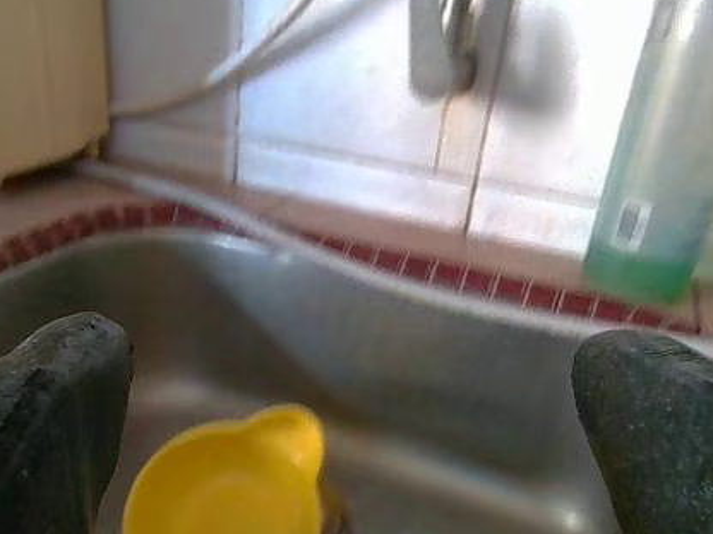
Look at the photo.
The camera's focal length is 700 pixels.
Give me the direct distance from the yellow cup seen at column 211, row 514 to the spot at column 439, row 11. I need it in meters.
0.307 meters.

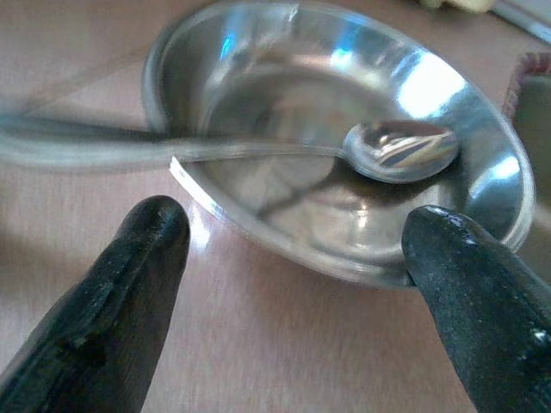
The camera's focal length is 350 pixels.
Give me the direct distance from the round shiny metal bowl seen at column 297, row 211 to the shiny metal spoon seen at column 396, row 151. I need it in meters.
0.061 meters.

